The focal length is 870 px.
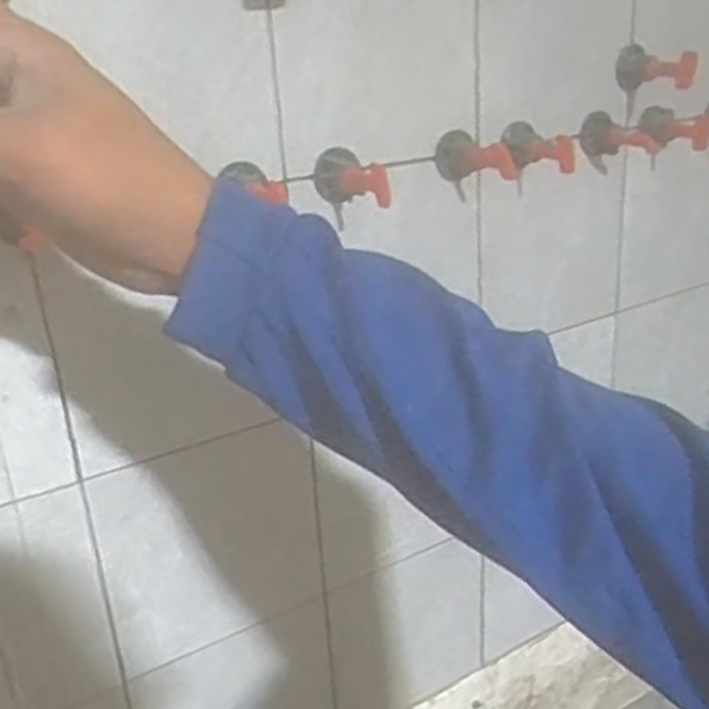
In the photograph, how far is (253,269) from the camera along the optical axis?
1.031 feet

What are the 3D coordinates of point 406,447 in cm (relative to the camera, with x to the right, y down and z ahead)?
(1.9, 3.4, 31.5)

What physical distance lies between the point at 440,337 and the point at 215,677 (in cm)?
39.4

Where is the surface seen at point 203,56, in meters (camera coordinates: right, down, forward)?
(-0.081, -0.160, 0.487)

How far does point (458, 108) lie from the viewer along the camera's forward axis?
58.9cm

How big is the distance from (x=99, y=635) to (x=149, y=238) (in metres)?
0.332

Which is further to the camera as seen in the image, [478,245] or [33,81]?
[478,245]

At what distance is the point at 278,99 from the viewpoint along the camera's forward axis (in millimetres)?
518

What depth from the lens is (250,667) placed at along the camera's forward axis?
62.3 cm

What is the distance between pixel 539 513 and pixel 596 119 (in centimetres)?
43.6

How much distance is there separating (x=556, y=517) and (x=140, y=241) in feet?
0.576

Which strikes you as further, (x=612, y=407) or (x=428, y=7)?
(x=428, y=7)

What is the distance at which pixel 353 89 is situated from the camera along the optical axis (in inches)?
21.44

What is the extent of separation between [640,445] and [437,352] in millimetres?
84

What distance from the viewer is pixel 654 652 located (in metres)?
0.300

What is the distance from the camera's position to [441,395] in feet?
1.028

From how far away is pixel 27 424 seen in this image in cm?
48.7

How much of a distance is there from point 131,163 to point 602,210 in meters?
0.478

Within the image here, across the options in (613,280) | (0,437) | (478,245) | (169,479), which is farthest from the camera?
(613,280)

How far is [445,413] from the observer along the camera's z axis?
312 mm

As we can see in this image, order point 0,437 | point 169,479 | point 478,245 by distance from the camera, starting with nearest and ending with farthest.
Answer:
point 0,437, point 169,479, point 478,245

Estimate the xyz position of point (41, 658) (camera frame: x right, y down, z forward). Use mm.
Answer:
(-186, 181, 524)

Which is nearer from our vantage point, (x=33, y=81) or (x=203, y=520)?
(x=33, y=81)
